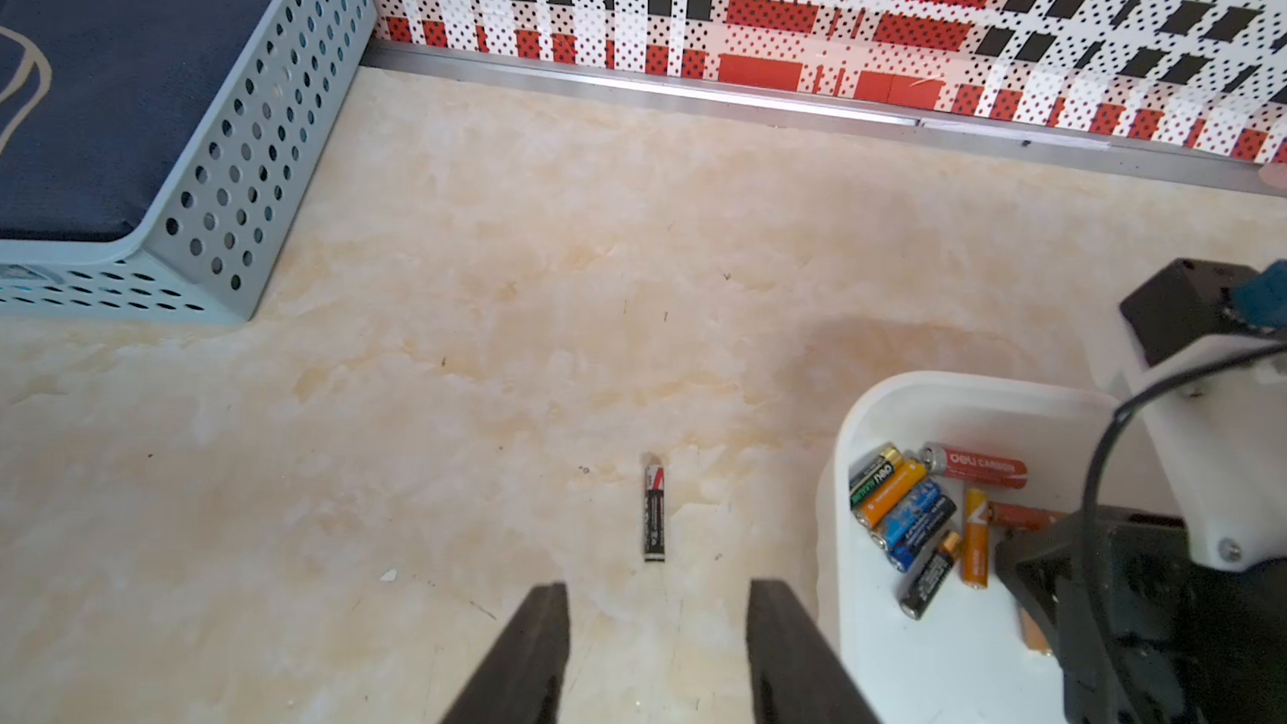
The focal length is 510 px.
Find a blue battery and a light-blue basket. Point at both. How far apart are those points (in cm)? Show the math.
Blue battery: pixel (928, 525), depth ≈ 25.2 cm
Light-blue basket: pixel (189, 269), depth ≈ 25.2 cm
Difference across the image ≈ 38.3 cm
Depth difference = 25.2 − 25.2 = 0.0 cm
Distance = √(difference across the image² + depth difference²) = √(38.3² + 0.0²) = 38.3 cm
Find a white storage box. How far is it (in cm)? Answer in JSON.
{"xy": [963, 696], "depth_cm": 22.9}
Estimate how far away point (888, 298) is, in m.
0.326
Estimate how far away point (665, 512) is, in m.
0.261
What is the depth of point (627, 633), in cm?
23.6
